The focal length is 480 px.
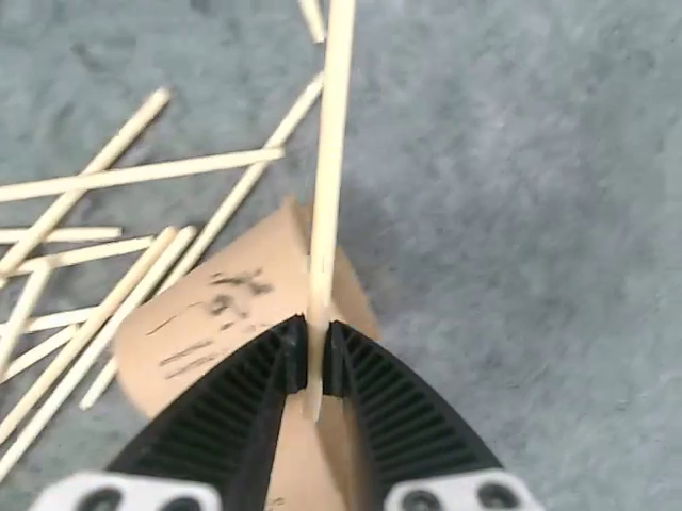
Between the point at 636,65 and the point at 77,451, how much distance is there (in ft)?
1.056

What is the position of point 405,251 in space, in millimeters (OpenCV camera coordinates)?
(33, 1, 230)

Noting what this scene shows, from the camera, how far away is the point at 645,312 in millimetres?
261

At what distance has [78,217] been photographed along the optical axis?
0.669 feet

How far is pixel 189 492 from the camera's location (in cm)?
7.2

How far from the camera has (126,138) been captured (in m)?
0.199

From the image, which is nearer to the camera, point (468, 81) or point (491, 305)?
point (468, 81)

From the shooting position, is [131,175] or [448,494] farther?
[131,175]

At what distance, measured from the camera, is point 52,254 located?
0.205 meters

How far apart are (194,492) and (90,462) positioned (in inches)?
7.88

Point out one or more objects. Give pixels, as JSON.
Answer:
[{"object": "paper cup", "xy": [236, 308]}]

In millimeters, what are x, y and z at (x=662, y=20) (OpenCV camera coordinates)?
(153, -108, 225)

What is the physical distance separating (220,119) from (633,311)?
0.761 feet

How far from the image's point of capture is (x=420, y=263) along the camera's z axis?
232 mm

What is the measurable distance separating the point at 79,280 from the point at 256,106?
10.7 centimetres

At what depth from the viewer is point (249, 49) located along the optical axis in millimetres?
201

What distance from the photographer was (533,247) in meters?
0.241

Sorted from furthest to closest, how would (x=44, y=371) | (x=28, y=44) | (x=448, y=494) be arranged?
(x=44, y=371) → (x=28, y=44) → (x=448, y=494)
